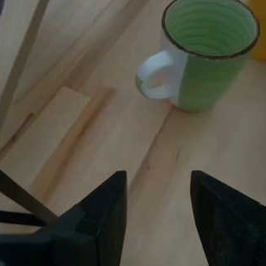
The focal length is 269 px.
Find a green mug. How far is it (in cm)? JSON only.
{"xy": [210, 47], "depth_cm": 28.7}
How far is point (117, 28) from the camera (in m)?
0.38
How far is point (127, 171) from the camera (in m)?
0.28
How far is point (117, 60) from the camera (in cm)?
35.3
